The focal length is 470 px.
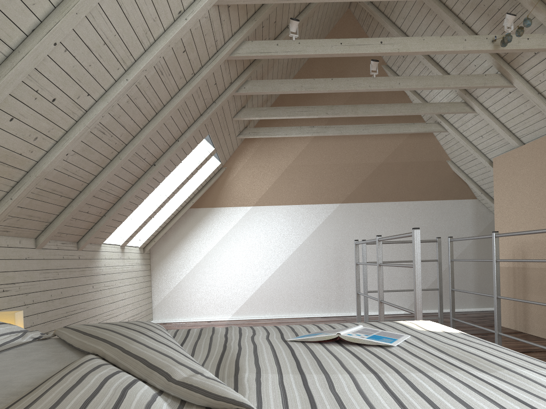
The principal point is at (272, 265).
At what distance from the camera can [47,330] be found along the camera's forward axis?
275 cm

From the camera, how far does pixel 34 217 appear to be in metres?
2.43

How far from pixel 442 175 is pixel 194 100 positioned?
10.8ft

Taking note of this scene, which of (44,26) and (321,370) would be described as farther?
(44,26)

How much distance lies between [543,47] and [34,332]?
3.07m

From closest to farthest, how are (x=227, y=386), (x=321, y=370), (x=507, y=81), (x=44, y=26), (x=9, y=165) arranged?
(x=227, y=386), (x=321, y=370), (x=44, y=26), (x=9, y=165), (x=507, y=81)

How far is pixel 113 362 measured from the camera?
1.05 m

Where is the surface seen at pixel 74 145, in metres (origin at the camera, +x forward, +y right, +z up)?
(2.10, -0.89, 0.54)

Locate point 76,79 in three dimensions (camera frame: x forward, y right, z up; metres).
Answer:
(1.81, -0.76, 0.72)

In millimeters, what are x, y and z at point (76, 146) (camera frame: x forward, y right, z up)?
(2210, -926, 560)

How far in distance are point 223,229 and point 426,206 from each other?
7.72ft

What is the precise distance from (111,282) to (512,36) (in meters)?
3.30

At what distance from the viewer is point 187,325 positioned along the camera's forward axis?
16.6 feet

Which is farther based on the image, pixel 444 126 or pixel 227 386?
pixel 444 126

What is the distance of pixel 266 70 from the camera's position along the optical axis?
3.64 m

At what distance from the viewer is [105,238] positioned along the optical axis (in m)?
3.68

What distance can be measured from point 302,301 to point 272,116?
2.23m

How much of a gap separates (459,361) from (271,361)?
403 mm

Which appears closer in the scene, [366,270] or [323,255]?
[366,270]

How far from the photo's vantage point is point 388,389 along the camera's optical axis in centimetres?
79

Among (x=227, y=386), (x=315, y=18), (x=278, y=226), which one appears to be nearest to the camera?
(x=227, y=386)

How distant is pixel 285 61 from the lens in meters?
3.88

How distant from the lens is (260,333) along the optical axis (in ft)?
4.64
